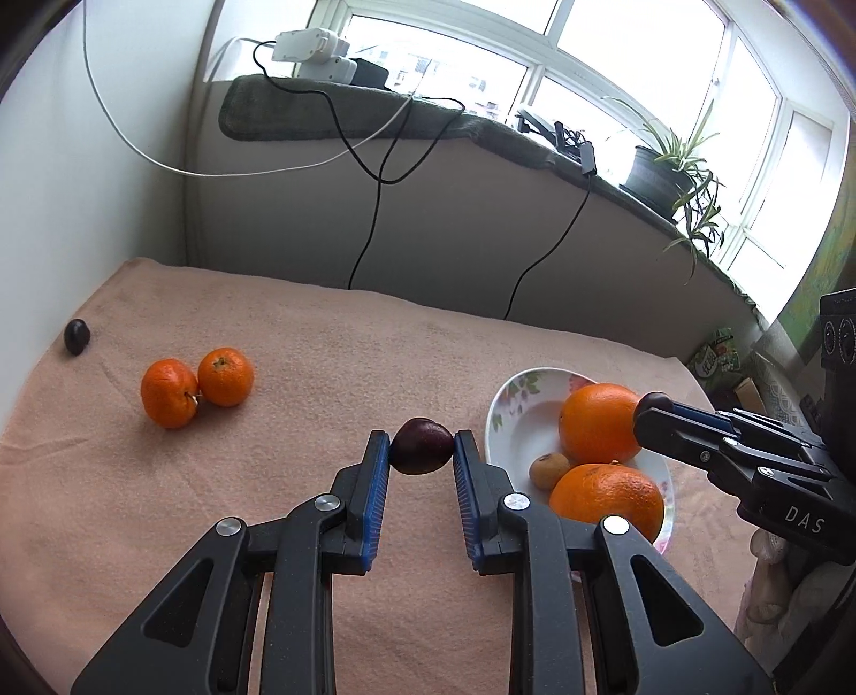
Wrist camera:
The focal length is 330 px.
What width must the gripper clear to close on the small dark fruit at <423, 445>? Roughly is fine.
21 millimeters.
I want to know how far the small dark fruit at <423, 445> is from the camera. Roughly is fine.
111 millimeters.
